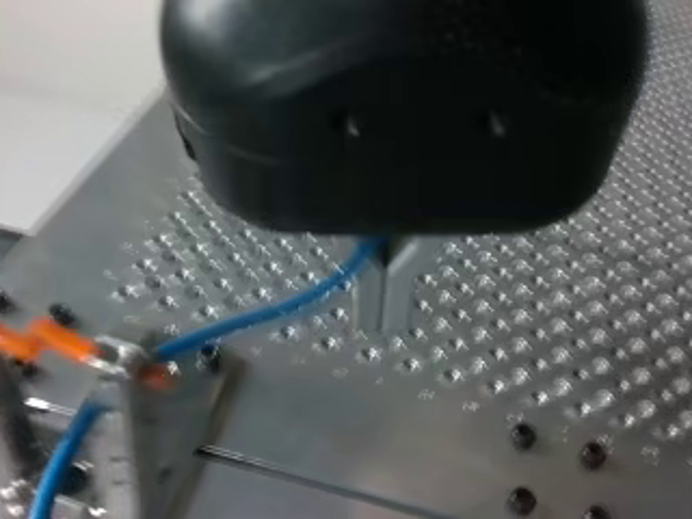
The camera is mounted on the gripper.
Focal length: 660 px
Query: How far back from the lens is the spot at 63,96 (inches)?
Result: About 63.4 inches
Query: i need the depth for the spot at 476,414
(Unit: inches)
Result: About 11.5 inches
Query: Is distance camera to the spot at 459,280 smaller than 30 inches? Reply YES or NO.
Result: YES
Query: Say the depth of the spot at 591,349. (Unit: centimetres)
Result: About 33.3 centimetres
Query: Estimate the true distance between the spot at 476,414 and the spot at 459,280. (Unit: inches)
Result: About 3.4 inches
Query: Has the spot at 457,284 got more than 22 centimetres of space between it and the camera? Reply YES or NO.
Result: YES
